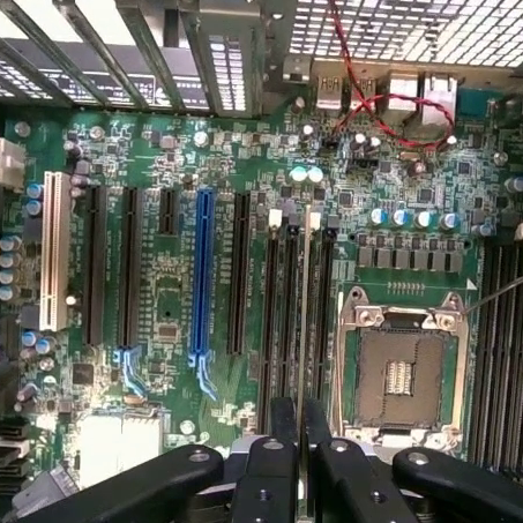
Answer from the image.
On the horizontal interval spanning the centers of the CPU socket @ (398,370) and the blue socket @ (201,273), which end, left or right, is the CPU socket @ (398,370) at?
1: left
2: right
2
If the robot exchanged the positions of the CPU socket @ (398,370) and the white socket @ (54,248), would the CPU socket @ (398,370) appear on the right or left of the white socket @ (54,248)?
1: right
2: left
2
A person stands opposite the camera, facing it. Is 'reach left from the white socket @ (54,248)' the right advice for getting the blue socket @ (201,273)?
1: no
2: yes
2
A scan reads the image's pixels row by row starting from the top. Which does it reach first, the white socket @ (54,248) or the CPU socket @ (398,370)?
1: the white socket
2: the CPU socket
1
